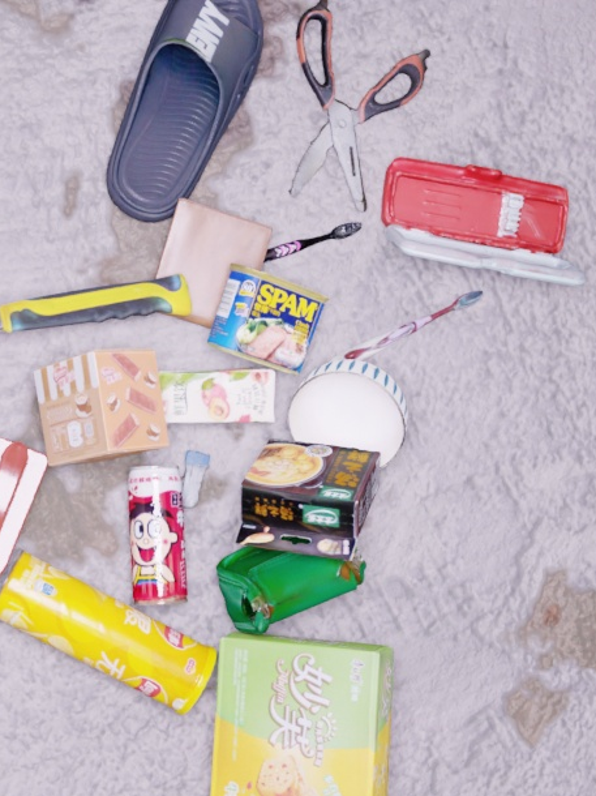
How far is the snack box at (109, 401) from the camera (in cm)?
112.0
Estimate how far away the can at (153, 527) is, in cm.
115.5
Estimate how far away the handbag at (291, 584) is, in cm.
114.3
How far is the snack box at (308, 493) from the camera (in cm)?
113.1
